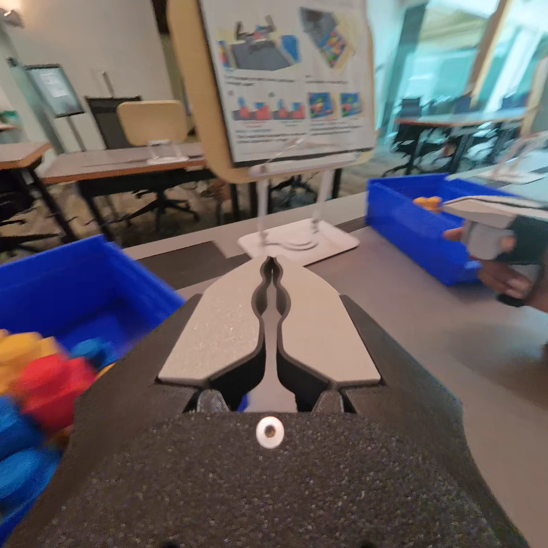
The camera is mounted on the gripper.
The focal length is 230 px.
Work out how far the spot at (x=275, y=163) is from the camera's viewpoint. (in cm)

34.9 centimetres.

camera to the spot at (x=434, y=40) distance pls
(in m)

4.633 metres.

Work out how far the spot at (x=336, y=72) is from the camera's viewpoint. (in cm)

37.7 centimetres.

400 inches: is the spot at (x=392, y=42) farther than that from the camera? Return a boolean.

False

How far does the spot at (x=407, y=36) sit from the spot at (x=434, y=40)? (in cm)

52.5 centimetres.

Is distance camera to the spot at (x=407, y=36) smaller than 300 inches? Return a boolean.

True

